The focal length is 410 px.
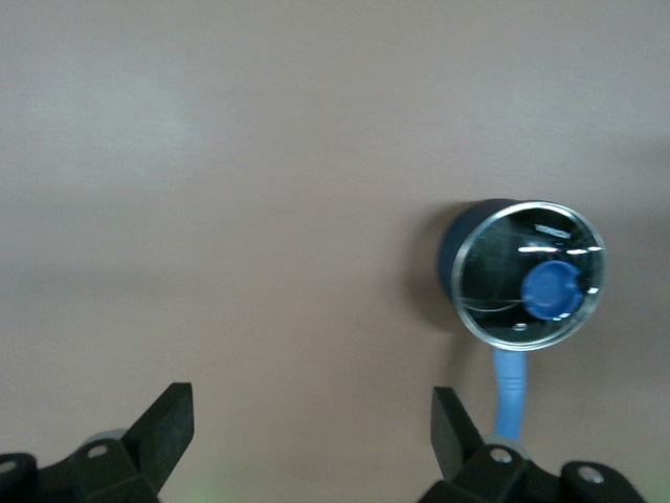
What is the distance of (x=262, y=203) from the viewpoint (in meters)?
0.500

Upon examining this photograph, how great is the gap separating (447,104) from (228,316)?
0.381 meters

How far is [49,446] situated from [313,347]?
15.49 inches

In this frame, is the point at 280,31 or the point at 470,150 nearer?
the point at 280,31

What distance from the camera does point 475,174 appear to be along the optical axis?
19.85 inches

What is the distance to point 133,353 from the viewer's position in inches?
21.00

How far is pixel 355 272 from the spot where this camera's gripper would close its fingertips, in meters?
0.364

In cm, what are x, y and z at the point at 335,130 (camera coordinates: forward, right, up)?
(48.5, -0.3, 15.0)

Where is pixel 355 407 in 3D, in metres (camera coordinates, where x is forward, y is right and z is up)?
(0.566, 0.024, -0.211)

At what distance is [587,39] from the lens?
477mm

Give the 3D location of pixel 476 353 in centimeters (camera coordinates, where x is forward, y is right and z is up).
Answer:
(55.7, 19.1, -13.4)

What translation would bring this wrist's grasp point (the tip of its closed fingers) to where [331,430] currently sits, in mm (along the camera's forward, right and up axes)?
(407, 0, -184)

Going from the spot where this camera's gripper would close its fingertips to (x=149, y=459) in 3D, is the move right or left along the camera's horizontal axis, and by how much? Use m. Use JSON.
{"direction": "left", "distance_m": 0.045}

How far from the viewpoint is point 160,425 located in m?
0.122

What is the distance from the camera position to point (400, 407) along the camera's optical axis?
56.9cm

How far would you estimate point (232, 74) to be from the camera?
1.530 ft

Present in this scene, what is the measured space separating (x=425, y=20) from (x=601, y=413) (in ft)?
1.927

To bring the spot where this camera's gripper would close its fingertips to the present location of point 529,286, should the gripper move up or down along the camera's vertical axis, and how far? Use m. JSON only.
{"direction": "up", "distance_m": 0.032}

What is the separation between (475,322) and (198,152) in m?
0.382

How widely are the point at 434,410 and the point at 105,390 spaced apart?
54.5 cm

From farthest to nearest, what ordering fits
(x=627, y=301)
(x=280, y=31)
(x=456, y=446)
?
(x=627, y=301) → (x=280, y=31) → (x=456, y=446)

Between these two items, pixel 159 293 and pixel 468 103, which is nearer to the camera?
pixel 468 103

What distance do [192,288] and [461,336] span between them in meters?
0.362

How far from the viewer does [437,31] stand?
1.532 ft

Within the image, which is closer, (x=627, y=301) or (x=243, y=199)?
(x=243, y=199)

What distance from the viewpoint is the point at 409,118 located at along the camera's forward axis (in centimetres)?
48.6

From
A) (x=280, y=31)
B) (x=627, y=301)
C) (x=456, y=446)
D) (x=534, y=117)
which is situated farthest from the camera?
(x=627, y=301)
